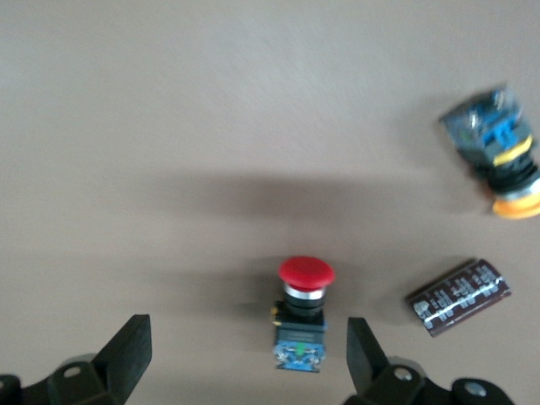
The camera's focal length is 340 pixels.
Where in the image can you see a brown cylinder? Answer: (459, 297)
Camera distance of the surface at (163, 45)? Use a full sentence. Answer: The distance between the lens and the surface at (163, 45) is 23.1 cm.
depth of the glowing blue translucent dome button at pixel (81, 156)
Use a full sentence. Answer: This photo doesn't show any glowing blue translucent dome button.
Along the viewing direction, how far away is the surface at (296, 269)? Use a full sentence. Answer: As far as I can tell, the surface at (296, 269) is 23.2 cm from the camera.
